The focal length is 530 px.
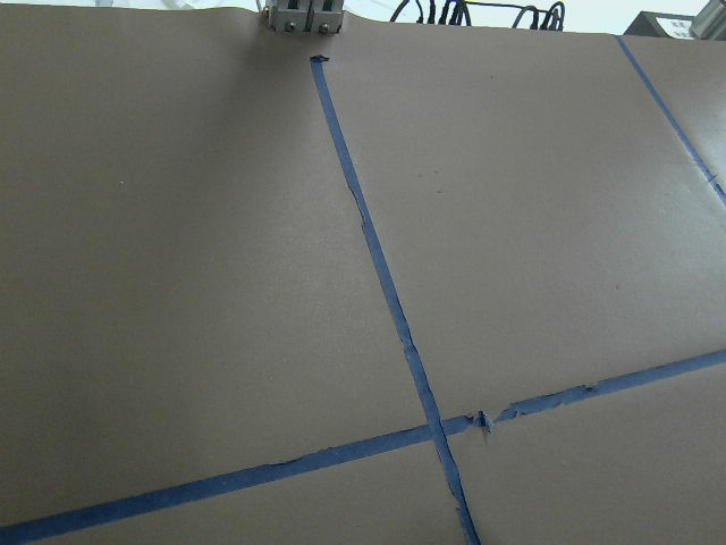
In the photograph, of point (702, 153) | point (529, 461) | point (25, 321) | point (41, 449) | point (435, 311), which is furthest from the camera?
point (702, 153)

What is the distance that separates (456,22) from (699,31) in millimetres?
402

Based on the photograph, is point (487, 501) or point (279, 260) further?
point (279, 260)

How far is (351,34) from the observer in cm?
51.4

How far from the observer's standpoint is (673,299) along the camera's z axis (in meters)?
0.455

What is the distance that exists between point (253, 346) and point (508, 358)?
7.18 inches

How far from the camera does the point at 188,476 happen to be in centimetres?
29.2

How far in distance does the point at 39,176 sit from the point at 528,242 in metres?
0.370

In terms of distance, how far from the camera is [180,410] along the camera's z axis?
1.011 ft

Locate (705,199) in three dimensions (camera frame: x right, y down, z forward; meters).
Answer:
(0.347, -0.078, 0.535)

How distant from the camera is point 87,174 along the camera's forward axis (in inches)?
14.42

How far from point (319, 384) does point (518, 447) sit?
5.52 inches

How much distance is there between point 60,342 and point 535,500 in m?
0.308

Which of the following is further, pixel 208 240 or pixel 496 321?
pixel 496 321

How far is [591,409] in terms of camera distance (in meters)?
0.381

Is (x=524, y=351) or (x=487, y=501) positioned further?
(x=524, y=351)

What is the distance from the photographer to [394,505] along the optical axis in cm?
31.3

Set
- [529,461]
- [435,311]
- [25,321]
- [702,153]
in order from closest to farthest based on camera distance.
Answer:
[25,321] < [529,461] < [435,311] < [702,153]

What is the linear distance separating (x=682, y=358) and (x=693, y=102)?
1.169ft

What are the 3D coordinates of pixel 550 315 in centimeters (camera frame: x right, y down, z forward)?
(14.6, 3.1, 41.2)

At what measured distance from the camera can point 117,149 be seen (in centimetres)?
38.2

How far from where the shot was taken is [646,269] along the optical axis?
464 millimetres

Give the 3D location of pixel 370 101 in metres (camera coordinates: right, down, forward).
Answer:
(0.006, -0.157, 0.476)
